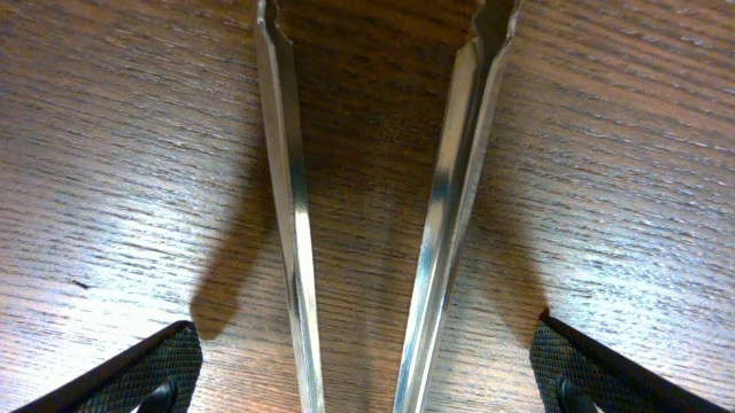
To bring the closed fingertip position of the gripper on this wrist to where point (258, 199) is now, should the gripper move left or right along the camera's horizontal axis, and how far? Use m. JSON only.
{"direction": "left", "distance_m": 0.023}

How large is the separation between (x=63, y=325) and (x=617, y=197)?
140 millimetres

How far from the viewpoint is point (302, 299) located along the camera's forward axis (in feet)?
0.305

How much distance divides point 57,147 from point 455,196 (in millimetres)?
84

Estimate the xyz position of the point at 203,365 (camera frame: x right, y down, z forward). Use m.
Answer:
(-0.046, 0.044, 0.104)

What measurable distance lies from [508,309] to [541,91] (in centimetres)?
5.3

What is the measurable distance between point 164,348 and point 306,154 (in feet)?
0.171

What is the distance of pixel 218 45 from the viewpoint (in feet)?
0.222

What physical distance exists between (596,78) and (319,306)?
7.8cm

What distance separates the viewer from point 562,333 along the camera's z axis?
0.082 m

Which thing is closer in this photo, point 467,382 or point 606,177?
point 606,177

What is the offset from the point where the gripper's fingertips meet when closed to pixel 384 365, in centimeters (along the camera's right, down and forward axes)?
(0.5, 1.0, 0.7)

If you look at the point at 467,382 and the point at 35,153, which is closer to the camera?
the point at 35,153

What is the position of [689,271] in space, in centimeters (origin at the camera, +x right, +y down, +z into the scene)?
(7.6, 1.5, 8.7)

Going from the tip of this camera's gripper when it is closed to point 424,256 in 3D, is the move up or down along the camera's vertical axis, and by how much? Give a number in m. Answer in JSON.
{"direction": "up", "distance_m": 0.022}

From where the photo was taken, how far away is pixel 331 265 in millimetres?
88

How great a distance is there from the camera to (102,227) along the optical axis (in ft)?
0.279

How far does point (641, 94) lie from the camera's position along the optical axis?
70 mm

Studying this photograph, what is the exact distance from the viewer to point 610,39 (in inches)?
2.59

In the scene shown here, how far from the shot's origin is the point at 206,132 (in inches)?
2.95

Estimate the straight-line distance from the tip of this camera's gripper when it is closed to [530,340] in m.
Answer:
0.043

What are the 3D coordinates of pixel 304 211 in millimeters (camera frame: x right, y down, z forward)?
(-14, 1, 82)

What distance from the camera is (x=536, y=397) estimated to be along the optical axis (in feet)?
0.350

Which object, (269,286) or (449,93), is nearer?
(449,93)

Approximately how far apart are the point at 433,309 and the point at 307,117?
5.5cm
